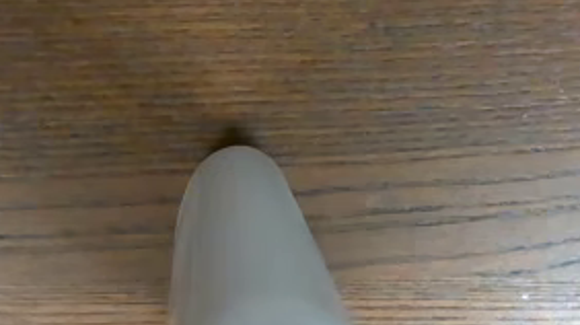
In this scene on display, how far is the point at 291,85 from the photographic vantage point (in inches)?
6.44

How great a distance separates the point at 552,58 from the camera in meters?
0.169

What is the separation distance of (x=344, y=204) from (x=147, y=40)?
0.064 metres

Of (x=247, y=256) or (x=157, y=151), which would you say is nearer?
(x=247, y=256)

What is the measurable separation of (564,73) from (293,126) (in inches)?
2.66

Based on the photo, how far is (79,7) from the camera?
0.504 feet

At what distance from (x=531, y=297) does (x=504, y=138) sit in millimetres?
46

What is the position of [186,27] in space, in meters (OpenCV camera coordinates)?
(-0.025, -0.031, 0.158)

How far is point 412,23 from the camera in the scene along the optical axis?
16.3 centimetres

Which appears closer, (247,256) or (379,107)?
(247,256)

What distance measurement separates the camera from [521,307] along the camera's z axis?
0.185 metres

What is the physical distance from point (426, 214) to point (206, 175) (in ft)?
0.196

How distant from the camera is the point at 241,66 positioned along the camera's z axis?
0.161 m

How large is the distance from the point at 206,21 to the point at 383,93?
4.6 cm

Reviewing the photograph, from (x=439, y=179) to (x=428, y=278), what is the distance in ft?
0.090

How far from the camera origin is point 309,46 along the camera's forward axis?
162 mm

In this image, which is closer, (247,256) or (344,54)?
(247,256)

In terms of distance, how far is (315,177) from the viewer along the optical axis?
6.69 inches

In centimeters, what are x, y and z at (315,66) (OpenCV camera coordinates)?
(0.6, -2.3, 16.3)

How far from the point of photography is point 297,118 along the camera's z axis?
166 millimetres

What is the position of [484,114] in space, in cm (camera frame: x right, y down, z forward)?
(4.8, -1.2, 17.1)
